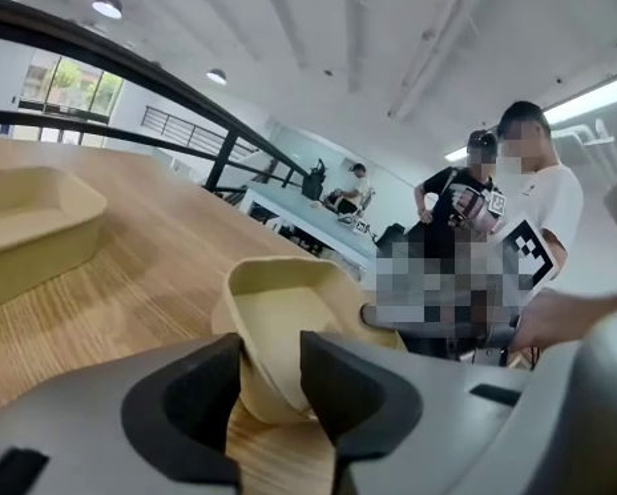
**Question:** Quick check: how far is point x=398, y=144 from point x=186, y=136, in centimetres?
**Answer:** About 588.1 centimetres.

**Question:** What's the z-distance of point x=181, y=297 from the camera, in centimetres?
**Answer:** About 14.7 centimetres.

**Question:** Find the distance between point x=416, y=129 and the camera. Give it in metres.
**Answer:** About 4.372 metres.

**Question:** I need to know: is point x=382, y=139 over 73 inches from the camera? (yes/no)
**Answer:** Yes.

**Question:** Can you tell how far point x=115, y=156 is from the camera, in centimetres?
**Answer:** About 30.2 centimetres.

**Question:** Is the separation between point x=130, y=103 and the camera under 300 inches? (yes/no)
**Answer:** Yes.

